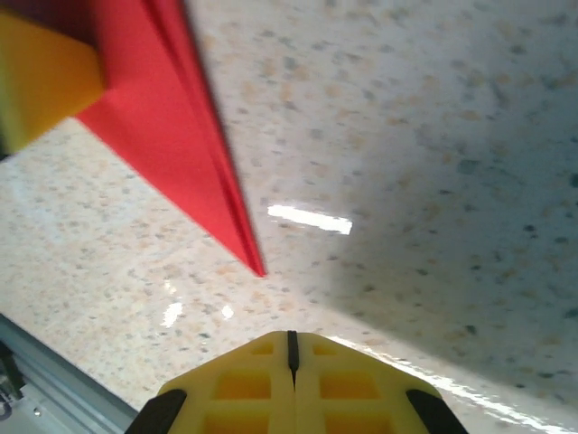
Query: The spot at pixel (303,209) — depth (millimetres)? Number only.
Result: 96
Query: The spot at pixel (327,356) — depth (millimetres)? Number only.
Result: 74
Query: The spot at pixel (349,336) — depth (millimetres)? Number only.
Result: 105
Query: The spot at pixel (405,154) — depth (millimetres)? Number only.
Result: 77
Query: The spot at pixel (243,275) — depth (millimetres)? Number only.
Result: 119
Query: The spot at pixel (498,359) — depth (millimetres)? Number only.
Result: 83
